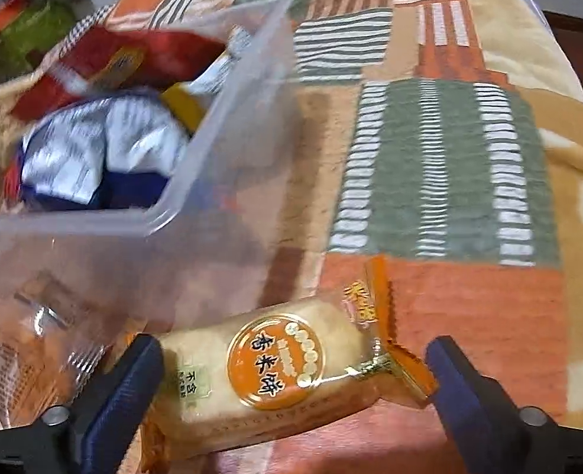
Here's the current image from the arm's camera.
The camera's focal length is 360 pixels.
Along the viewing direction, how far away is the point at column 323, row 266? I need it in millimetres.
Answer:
149 millimeters.
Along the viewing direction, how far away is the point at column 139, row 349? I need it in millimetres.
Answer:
94 millimeters.
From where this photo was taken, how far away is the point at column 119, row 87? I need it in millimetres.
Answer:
131 millimeters.
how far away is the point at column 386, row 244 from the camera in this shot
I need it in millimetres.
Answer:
147 millimeters.
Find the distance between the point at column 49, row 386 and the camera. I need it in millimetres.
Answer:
101 millimeters.
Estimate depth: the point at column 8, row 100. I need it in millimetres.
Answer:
155 millimeters.
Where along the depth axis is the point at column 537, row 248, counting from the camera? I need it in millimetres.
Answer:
125 millimeters.
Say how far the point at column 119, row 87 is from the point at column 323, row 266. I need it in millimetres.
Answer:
113 millimeters.
